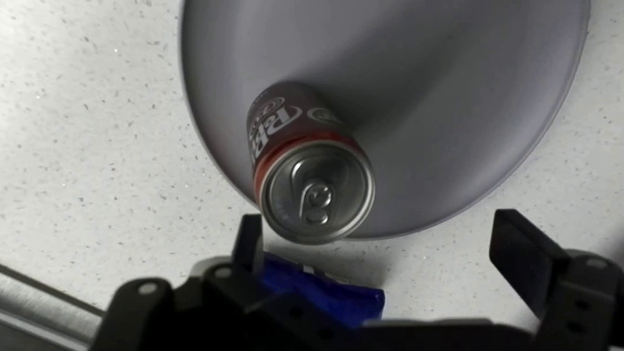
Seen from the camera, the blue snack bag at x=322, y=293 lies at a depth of 0.30m.
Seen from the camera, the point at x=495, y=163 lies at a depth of 0.33m.
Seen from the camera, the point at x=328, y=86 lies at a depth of 0.28m.
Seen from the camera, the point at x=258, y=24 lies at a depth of 0.26m.
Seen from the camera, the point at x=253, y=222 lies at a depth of 0.15m.
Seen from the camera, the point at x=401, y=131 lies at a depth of 0.31m.
